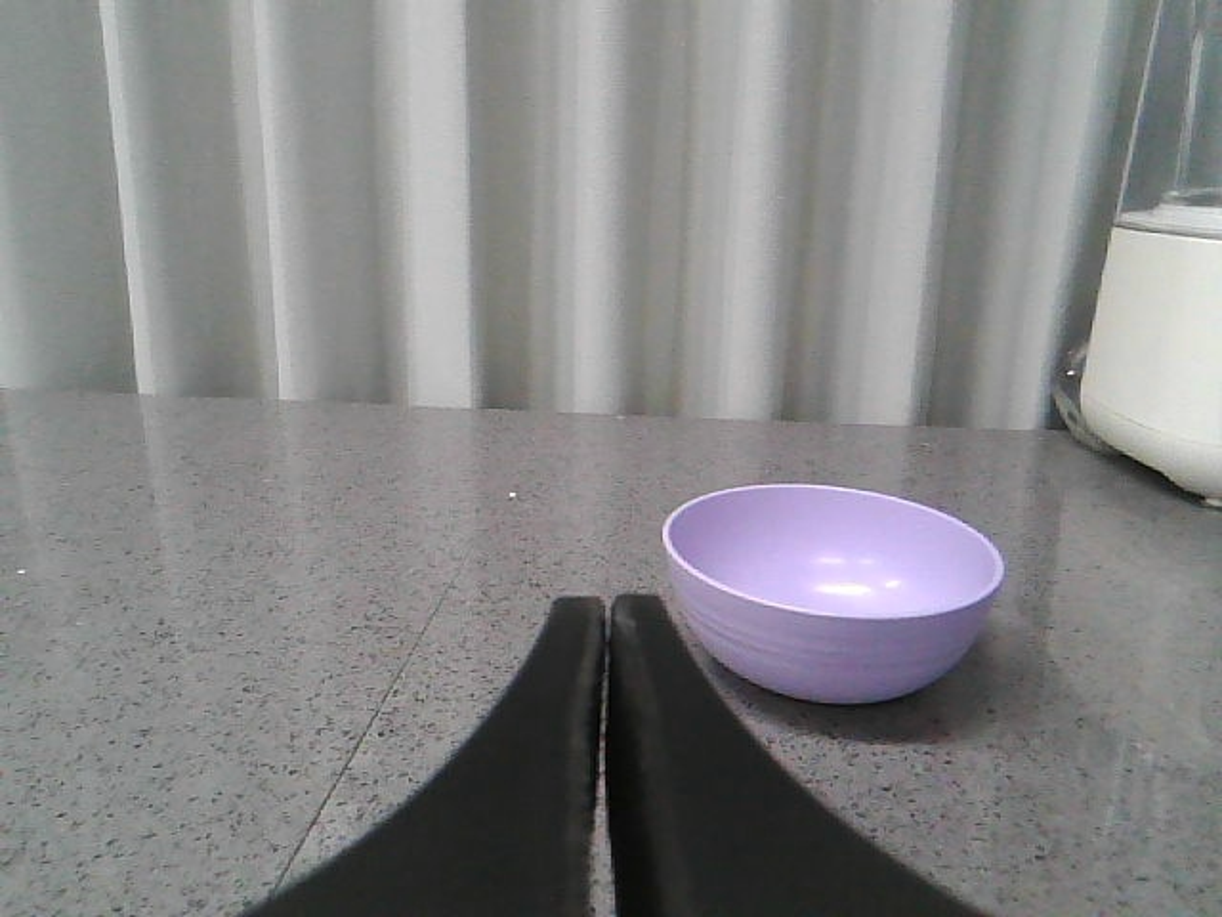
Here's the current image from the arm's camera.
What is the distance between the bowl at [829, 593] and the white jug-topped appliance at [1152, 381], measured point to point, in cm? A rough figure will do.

32 cm

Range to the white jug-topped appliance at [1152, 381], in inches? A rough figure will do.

24 in

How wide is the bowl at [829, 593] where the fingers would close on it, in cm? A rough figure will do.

12 cm

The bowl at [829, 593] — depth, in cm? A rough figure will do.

44 cm

